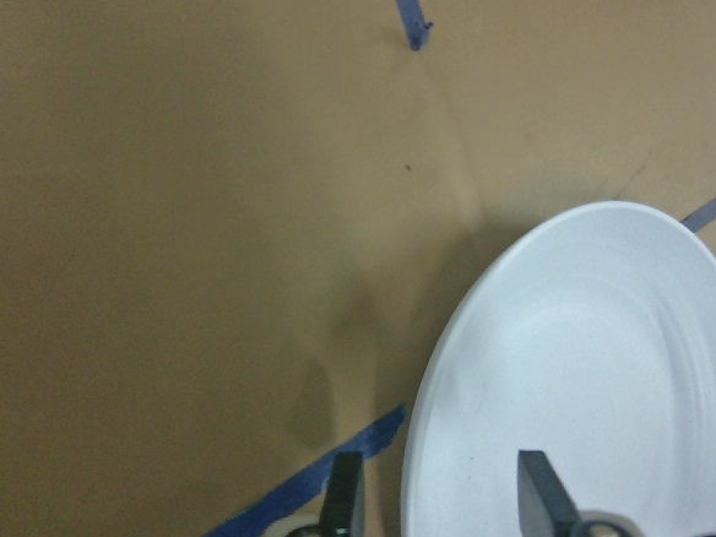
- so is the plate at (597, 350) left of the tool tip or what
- No
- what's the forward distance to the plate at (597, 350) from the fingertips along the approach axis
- Still 86 millimeters.
